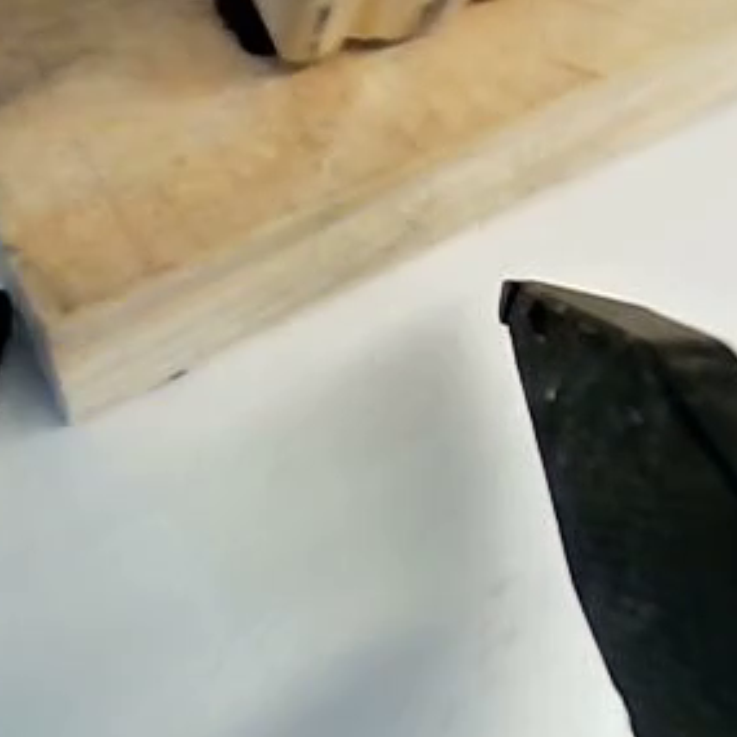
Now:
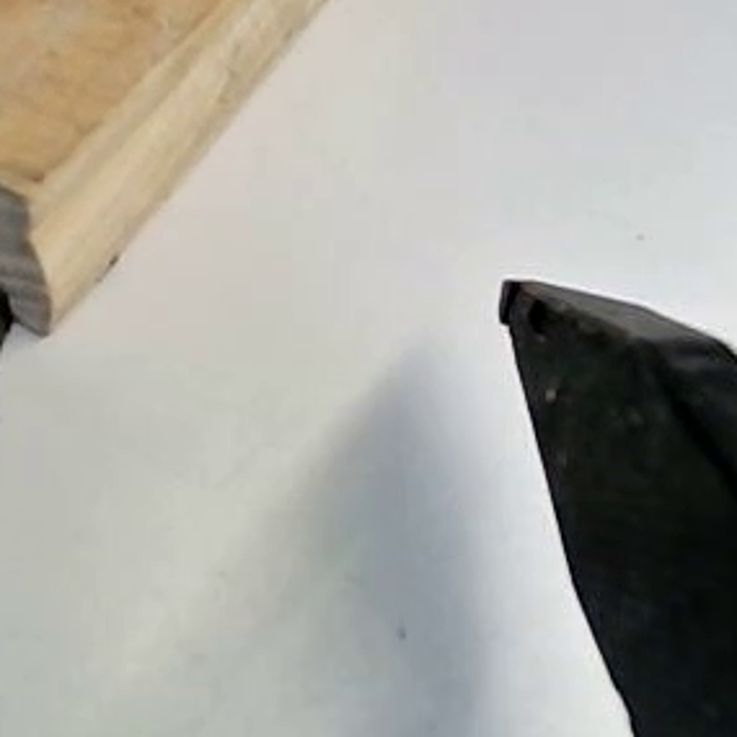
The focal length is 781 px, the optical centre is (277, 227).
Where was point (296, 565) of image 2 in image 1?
out of view
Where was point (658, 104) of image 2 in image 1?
out of view
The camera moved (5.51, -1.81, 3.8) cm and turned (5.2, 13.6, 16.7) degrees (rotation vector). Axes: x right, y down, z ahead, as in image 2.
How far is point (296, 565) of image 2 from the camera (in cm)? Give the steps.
In image 1: out of view, so can't triangulate
Estimated depth ≈ 9.9 cm
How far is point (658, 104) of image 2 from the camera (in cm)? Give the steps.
In image 1: out of view, so can't triangulate
Estimated depth ≈ 17.4 cm
